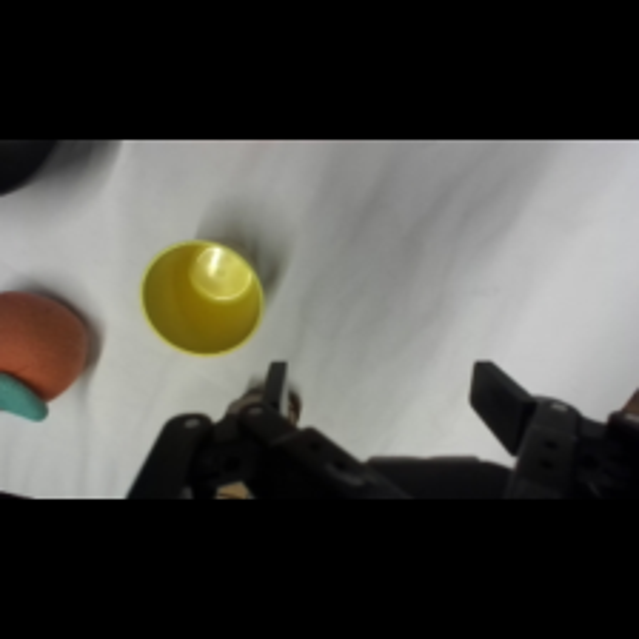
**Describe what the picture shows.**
A black gripper is over a white surface with a yellow cup, a rounded orange object with a teal part at the left edge, and a few partly visible items.

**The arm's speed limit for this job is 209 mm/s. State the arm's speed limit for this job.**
The arm's speed limit is 209 mm/s.

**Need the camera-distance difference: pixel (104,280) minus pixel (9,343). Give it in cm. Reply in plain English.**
Pixel (104,280) is 5.1 cm farther back.

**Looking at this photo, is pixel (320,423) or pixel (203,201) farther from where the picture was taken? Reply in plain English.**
I'd go with pixel (320,423).

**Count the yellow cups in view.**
One

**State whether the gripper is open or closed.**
Open

